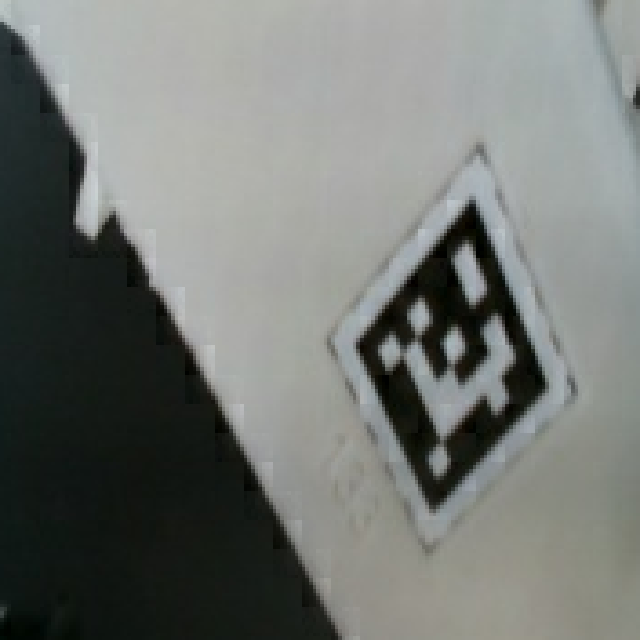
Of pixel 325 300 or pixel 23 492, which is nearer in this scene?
pixel 325 300

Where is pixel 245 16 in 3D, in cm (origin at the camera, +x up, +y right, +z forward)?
(2.1, -0.9, 7.0)

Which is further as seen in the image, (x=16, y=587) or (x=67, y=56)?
(x=16, y=587)

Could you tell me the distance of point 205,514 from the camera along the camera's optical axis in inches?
11.07

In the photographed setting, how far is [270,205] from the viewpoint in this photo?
74 mm

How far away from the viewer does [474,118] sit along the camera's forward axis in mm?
72

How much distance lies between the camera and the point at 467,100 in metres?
0.07

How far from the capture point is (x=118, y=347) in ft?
0.86

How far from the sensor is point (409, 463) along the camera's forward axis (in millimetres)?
83

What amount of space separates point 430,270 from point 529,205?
1.3 centimetres

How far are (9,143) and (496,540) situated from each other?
0.23 m

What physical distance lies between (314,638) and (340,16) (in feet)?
0.82

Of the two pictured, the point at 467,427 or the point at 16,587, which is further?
the point at 16,587

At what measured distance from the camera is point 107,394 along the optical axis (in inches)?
10.59

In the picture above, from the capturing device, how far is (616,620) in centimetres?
8.7

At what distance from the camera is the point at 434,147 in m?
0.07

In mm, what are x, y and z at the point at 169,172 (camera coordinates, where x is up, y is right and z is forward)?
(11, -19, 74)

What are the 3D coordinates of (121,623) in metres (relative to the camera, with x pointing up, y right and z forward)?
(-0.087, -0.101, 0.294)

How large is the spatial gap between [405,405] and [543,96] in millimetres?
29

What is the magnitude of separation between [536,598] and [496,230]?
34mm

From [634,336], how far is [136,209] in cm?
6.7
